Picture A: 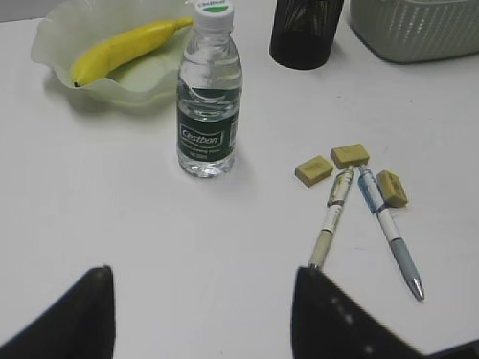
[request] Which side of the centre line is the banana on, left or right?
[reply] left
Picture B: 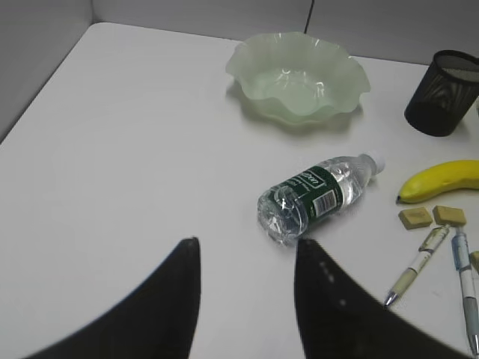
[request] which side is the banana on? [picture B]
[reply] right
